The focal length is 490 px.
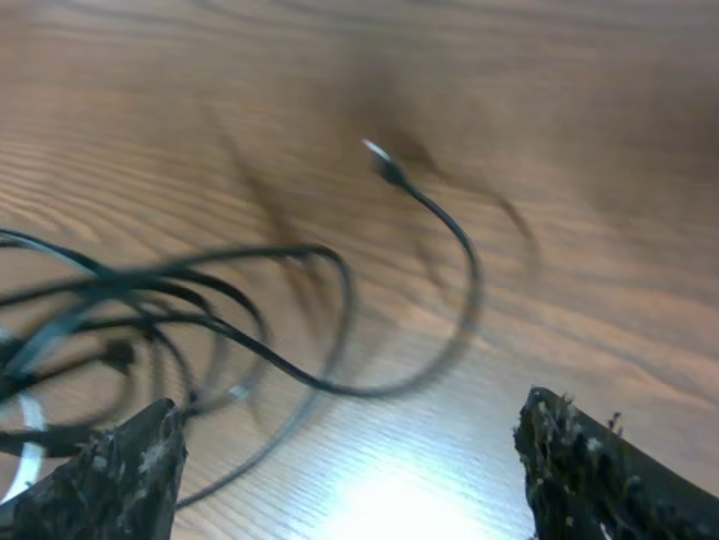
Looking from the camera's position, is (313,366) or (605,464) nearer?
(605,464)

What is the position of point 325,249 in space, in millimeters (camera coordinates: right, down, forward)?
(-24, -14, 336)

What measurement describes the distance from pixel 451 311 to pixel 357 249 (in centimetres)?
7.5

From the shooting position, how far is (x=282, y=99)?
0.371m

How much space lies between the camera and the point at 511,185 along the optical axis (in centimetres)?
29.7

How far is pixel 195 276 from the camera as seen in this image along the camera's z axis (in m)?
0.375

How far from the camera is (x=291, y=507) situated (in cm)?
31.6

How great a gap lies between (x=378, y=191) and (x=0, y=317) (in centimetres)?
39.9

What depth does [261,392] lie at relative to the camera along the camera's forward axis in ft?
1.107

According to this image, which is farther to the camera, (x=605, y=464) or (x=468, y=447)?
(x=468, y=447)

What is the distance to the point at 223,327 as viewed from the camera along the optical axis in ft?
1.172

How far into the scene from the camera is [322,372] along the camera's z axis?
32.3 centimetres

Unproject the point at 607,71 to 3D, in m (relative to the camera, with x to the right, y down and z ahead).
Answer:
(0.144, -0.116, 0.287)

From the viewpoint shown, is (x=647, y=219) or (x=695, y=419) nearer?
(x=695, y=419)

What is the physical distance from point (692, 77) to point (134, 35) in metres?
0.450

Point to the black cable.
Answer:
(310, 285)

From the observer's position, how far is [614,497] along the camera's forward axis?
0.067 m

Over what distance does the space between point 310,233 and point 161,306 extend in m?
0.142
